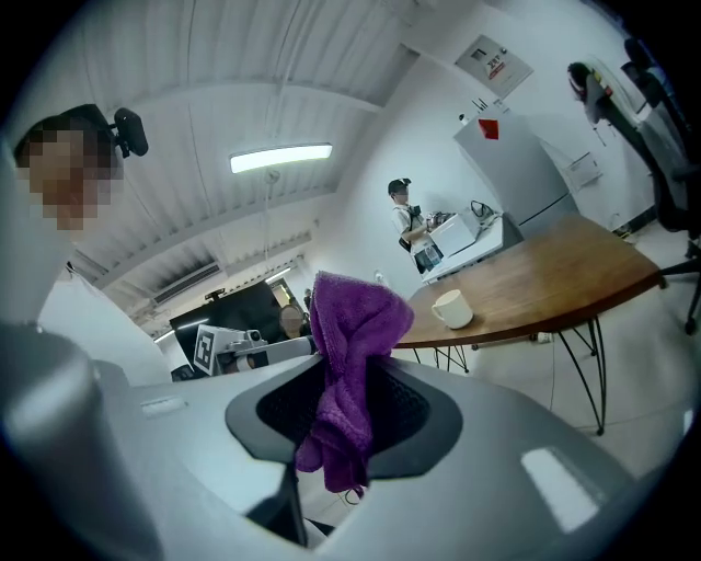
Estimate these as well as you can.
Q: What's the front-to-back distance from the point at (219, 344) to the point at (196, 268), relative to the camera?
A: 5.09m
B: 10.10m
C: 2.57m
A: C
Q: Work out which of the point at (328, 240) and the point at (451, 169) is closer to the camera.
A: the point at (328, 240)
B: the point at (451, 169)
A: B
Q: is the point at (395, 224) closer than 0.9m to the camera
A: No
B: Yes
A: A
